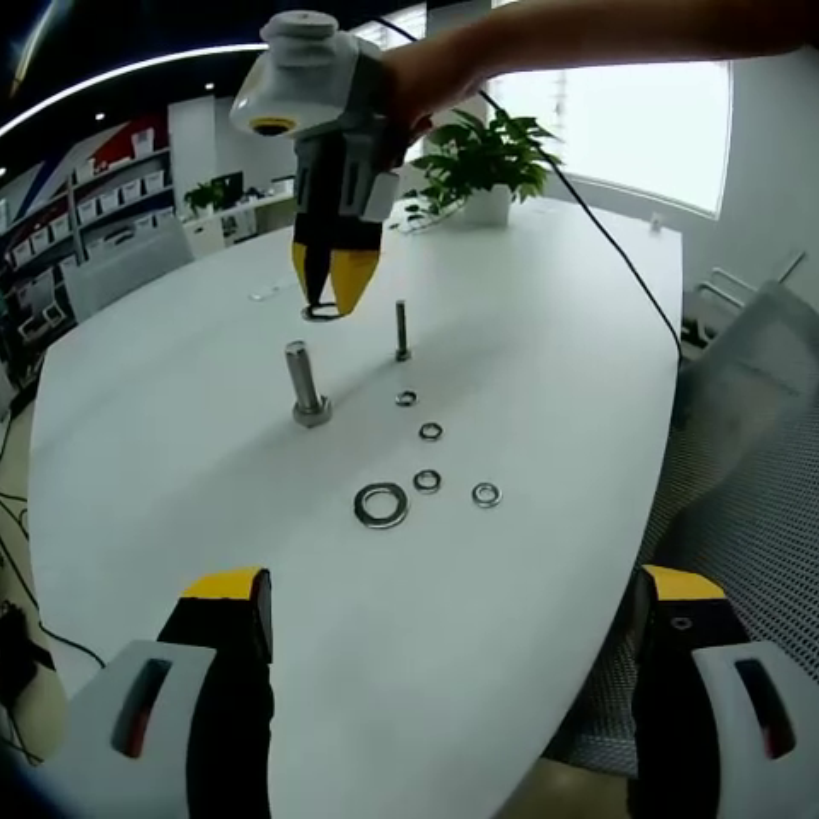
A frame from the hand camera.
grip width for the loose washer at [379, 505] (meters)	0.036
